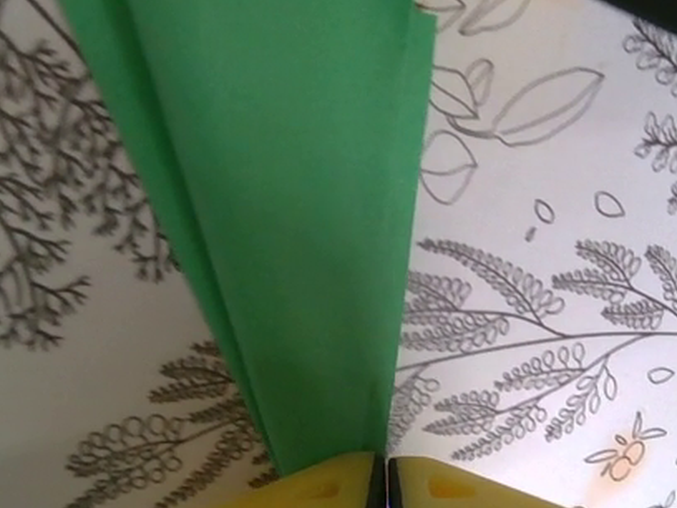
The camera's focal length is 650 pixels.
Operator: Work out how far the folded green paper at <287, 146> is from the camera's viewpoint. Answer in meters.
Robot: 0.078 m.
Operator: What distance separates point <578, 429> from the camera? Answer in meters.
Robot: 0.110 m.
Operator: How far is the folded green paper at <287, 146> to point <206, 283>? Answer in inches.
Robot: 0.7 in.
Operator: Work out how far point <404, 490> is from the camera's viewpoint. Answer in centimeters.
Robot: 7.7 cm.
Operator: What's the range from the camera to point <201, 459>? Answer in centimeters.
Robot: 8.3 cm.
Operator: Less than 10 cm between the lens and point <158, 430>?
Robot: Yes.
